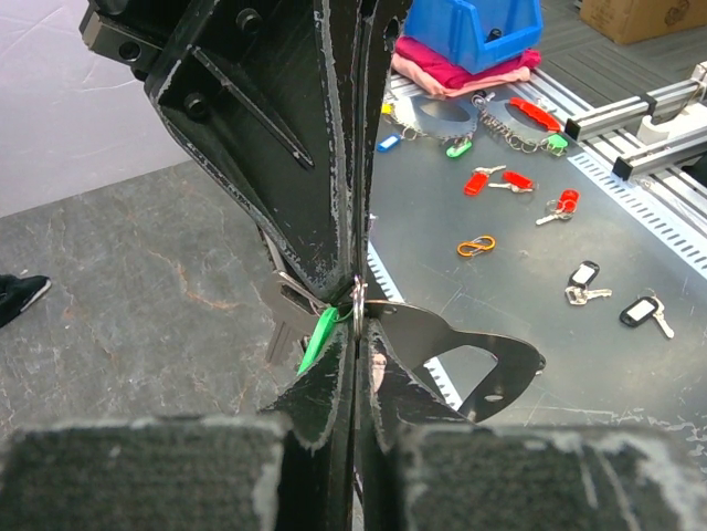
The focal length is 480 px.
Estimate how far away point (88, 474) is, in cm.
3.1
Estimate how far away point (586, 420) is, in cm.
46.3
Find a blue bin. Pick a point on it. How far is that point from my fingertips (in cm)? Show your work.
Where the fingertips would meet: pixel (356, 327), depth ≈ 14.9 cm
Blue bin: pixel (451, 24), depth ≈ 82.7 cm
Forward = object depth - fingertip depth = 82.7 - 14.9 = 67.8 cm
Right of the fingertips ≈ 15.5 cm
Down from the fingertips ≈ -44.0 cm
Distance = sqrt(forward^2 + right^2 + down^2) = sqrt(67.8^2 + 15.5^2 + (-44.0)^2) = 82.3 cm
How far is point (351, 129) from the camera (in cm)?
13.0
